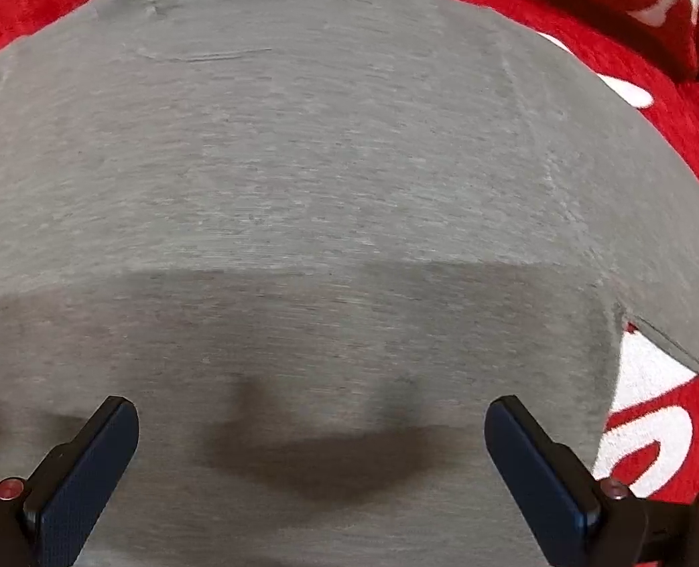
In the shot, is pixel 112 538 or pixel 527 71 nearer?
pixel 112 538

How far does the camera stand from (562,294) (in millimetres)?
160

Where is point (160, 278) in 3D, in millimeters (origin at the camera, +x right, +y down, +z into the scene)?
(-75, -2, 151)

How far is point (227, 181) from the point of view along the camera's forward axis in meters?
0.160

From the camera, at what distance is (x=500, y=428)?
0.104 metres

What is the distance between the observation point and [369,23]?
17.8 centimetres

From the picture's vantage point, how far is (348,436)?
146mm

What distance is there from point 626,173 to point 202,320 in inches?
8.54

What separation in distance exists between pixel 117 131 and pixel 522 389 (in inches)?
8.33

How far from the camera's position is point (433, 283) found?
0.157m

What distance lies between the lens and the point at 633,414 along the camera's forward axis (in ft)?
0.523

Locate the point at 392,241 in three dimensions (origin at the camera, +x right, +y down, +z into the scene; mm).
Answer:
(17, -16, 159)

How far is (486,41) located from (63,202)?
0.225 meters

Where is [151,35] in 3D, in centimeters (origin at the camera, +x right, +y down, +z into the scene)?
(-10.2, -13.3, 17.1)

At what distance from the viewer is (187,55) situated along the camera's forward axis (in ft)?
0.557

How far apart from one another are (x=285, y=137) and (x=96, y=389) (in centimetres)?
13.2

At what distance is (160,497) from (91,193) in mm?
135

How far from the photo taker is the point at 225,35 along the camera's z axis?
173mm

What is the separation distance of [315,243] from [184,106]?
0.091 metres
